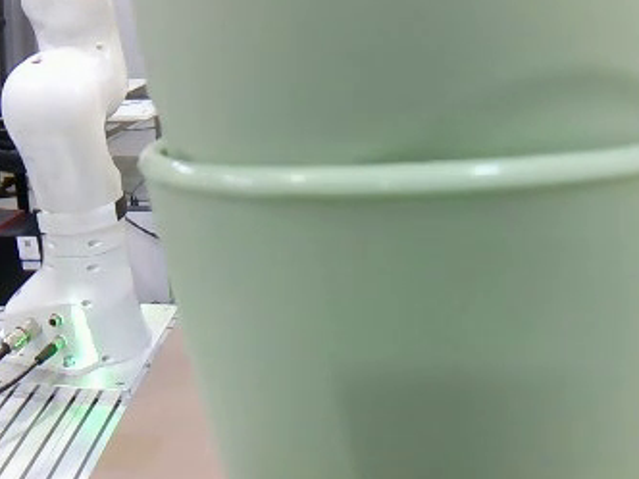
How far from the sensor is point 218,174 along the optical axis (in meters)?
0.07

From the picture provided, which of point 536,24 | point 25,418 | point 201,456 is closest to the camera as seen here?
point 536,24

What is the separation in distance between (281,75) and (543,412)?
40mm

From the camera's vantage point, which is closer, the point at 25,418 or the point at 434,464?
the point at 434,464

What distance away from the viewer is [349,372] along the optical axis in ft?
0.21

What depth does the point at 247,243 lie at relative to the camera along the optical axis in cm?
6.4

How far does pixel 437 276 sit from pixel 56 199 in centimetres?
80.3

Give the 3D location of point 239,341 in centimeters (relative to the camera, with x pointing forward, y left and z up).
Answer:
(7.1, 0.8, -1.0)

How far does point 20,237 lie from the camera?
2.25 metres

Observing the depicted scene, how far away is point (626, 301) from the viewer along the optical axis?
6.0 centimetres

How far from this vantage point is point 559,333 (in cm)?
6.0

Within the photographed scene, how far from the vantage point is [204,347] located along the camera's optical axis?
76mm

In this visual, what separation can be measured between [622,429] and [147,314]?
1.00 metres

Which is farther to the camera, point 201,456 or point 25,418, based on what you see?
point 25,418

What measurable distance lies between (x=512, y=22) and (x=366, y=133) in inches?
0.61

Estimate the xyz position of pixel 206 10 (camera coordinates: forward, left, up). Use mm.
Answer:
(60, 11, 21)

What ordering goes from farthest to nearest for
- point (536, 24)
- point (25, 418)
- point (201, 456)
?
1. point (25, 418)
2. point (201, 456)
3. point (536, 24)

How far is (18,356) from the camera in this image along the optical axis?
82.1 cm

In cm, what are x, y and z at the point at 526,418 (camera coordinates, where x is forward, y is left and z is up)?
(6.3, -2.0, -1.7)

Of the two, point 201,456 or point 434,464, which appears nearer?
point 434,464

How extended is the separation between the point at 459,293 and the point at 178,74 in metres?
0.03

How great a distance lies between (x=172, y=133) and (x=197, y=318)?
0.066ft

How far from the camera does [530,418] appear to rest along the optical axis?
0.06 m
